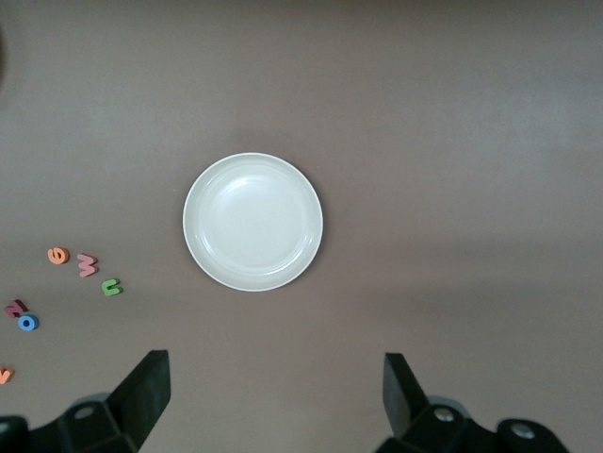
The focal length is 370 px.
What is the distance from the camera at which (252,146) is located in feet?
1.732

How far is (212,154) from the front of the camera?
0.529 metres

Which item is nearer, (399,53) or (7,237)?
(399,53)

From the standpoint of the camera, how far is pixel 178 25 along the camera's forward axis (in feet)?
1.653

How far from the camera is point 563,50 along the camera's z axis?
0.506 meters

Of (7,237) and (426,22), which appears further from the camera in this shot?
(7,237)

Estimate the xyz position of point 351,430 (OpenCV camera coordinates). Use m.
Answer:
(0.079, 0.334, 0.596)

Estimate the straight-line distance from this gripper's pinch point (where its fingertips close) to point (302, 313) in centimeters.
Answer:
40.8

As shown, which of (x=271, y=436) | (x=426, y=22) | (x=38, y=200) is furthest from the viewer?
(x=271, y=436)

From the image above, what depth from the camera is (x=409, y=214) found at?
0.541 meters

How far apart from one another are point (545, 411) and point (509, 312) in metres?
0.182

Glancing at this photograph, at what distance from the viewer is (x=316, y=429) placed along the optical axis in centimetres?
59.7

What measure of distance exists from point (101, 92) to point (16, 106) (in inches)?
4.95

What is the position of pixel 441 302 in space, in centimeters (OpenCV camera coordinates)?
(21.2, 11.5, 56.1)

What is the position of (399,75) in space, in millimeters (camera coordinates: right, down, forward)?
(136, -214, 512)

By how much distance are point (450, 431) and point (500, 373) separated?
0.581 meters

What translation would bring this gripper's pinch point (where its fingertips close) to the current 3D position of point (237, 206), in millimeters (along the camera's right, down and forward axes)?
(-86, -92, 371)

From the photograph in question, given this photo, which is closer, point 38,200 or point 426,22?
point 426,22

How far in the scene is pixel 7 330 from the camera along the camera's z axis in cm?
57.4

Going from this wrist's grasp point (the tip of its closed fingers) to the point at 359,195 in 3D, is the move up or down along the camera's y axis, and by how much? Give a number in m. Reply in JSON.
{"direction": "up", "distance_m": 0.107}

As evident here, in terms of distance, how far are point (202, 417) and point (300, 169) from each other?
1.422 feet

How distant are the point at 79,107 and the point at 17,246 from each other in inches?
9.26

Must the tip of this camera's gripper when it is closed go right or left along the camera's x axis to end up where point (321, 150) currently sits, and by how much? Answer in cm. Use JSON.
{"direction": "right", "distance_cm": 3.7}

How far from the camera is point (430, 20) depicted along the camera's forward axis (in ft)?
1.645

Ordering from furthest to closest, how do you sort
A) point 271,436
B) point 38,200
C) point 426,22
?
point 271,436
point 38,200
point 426,22

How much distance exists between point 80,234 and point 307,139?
0.371m

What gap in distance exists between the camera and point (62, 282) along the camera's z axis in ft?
1.840
